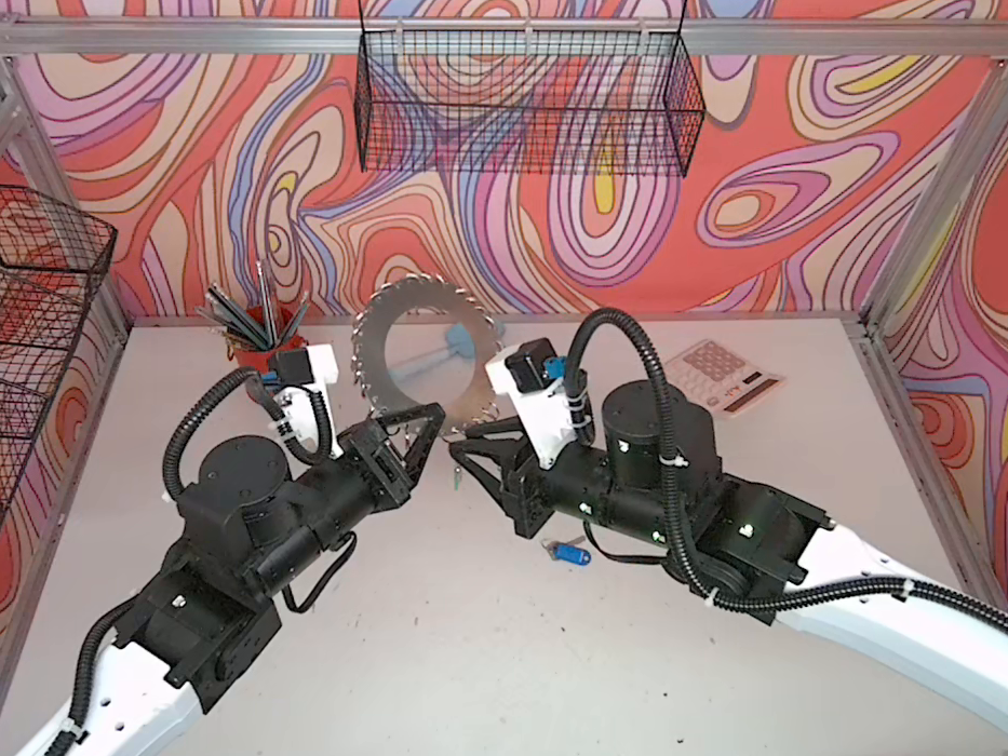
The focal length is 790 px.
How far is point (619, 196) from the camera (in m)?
1.136
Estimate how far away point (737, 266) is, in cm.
122.4
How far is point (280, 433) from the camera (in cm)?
60.1
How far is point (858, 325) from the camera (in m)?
1.282
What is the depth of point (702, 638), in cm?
91.0
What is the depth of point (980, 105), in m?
1.009
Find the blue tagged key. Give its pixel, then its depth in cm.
(559, 551), 97.9 cm
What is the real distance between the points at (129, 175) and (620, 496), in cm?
85.2
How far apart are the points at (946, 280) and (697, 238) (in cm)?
34.9
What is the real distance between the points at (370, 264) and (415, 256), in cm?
7.1
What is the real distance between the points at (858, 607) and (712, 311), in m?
0.865
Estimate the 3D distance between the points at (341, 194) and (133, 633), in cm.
75.2
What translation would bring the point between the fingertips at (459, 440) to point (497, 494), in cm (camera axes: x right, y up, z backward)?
3.1, -4.2, 3.8
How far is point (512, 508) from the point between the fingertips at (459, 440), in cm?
8.8
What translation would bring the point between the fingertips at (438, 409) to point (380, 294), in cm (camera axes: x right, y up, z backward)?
-4.8, 9.8, 0.6
